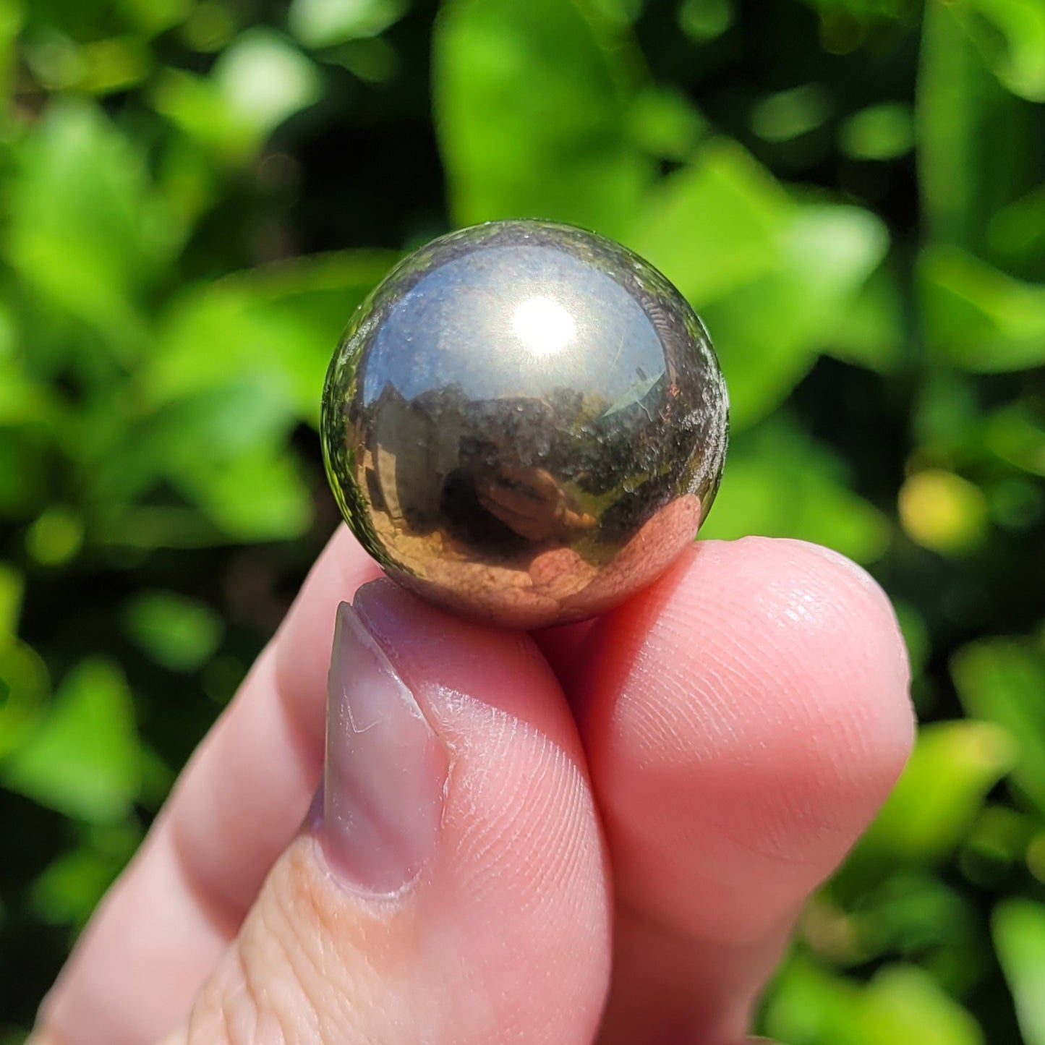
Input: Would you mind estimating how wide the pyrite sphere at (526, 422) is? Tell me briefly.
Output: About 0.021 m across.
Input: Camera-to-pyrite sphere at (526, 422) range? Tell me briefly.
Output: It's about 0.087 m away.
